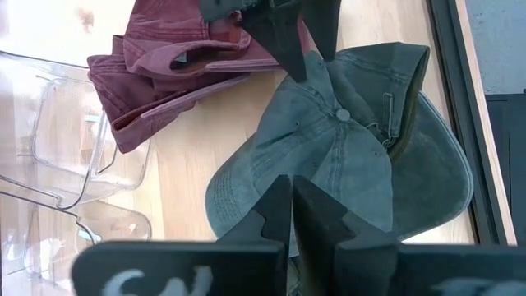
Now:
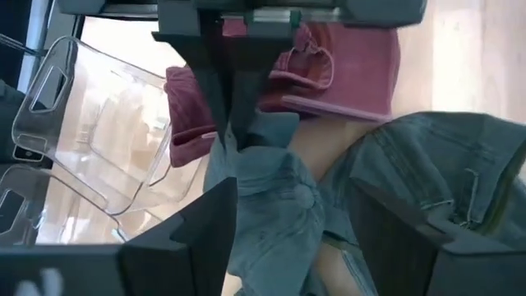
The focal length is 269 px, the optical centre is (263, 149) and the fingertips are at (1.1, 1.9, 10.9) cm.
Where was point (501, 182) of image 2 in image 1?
[409, 99]
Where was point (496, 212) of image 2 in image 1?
[409, 125]
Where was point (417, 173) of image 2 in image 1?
[346, 106]
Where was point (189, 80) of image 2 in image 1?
[113, 64]
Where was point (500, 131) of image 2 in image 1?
[405, 54]
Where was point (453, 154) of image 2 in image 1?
[375, 83]
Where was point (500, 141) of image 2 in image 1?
[405, 63]
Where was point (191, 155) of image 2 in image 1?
[138, 138]
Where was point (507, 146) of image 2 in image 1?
[409, 67]
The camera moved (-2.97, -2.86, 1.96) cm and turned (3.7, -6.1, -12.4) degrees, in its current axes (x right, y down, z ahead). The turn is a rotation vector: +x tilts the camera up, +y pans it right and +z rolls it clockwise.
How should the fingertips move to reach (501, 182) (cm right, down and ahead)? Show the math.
In image 1: (409, 99)
Lens distortion: small
Without the rotation = (409, 99) rotated by (-3.7, 6.1, 12.4) degrees = (453, 151)
Shift in x = 453 - 501 = -48 px
Pixels from centre = 453 - 263 = 190 px
Depth = (focal length * move right - pixels from centre * move ahead) / shift = (269 * (-2.97) - 190 * 1.96) / (-48) = (-798.93 - 372.4) / (-48) = -1171.33 / (-48) = 24.4 cm
Right of the camera ~ 22.0 cm
Down from the camera ~ 3.1 cm
Offset = (right, down, depth) - fingertips = (22.0, 3.1, 24.4) - (1.1, 1.9, 10.9) = (20.9, 1.2, 13.5) cm
Between the fingers? no
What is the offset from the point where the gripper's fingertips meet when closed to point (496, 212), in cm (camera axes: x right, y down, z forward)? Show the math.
In image 1: (409, 125)
Lens distortion: small
Without the rotation = (409, 125) rotated by (-3.7, 6.1, 12.4) degrees = (448, 179)
Shift in x = 448 - 496 = -48 px
Pixels from centre = 448 - 263 = 185 px
Depth = (focal length * move right - pixels from centre * move ahead) / shift = (269 * (-2.97) - 185 * 1.96) / (-48) = (-798.93 - 362.6) / (-48) = -1161.53 / (-48) = 24.2 cm
Right of the camera ~ 21.4 cm
Down from the camera ~ 5.8 cm
Offset = (right, down, depth) - fingertips = (21.4, 5.8, 24.2) - (1.1, 1.9, 10.9) = (20.3, 3.9, 13.3) cm
Between the fingers? no
